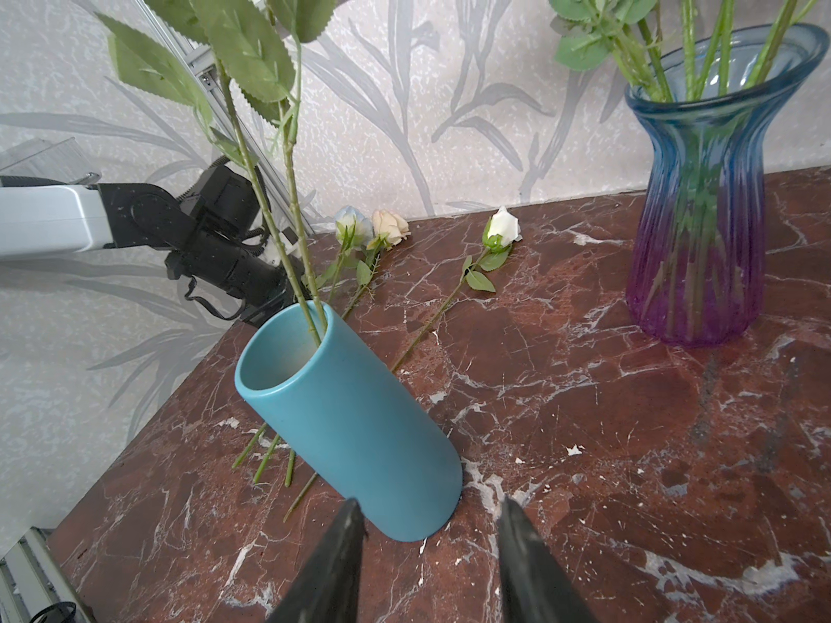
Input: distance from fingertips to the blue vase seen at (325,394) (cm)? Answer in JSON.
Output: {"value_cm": 12}
